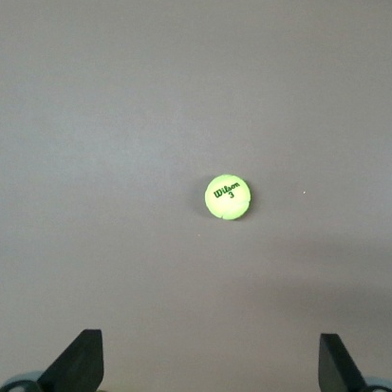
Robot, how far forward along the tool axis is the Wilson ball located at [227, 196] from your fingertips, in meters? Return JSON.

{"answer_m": 0.378}

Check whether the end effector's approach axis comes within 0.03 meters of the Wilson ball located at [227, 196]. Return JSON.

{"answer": false}

